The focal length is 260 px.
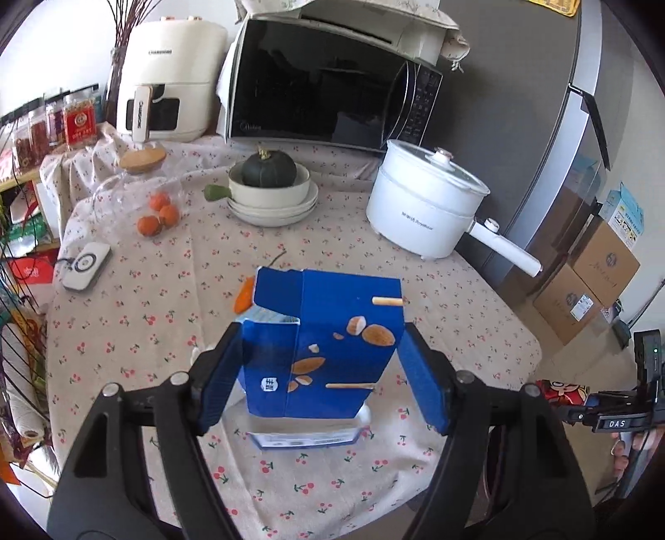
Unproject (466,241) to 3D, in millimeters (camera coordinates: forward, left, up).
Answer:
(639, -411, 58)

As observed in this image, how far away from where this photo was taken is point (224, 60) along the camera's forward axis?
394 mm

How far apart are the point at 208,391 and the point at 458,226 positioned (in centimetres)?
47.6

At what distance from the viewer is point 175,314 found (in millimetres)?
268

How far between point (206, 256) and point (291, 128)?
29.1cm

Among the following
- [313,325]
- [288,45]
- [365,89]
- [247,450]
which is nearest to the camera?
[313,325]

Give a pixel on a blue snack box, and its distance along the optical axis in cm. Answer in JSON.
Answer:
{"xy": [328, 345], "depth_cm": 11.2}

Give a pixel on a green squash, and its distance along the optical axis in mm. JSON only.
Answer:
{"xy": [269, 169], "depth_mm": 402}

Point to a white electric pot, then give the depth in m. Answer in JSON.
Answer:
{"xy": [424, 208], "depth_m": 0.410}

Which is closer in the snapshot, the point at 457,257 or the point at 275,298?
the point at 275,298

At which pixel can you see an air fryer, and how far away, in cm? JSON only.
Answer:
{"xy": [166, 96], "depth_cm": 36.0}

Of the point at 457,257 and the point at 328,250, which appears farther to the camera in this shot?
the point at 457,257

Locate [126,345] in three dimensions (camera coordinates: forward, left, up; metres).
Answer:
(0.217, 0.221, -0.096)

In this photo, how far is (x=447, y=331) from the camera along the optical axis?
33.9cm

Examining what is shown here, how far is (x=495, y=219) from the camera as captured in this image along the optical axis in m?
0.544

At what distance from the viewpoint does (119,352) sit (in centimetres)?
20.7

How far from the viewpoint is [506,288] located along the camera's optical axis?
609 mm

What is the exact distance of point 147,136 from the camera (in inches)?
14.27

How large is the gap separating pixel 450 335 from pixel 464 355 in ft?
0.129

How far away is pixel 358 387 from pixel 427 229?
0.368 m

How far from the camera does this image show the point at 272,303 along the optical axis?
112 millimetres

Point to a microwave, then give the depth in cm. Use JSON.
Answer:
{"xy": [333, 87], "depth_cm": 41.2}
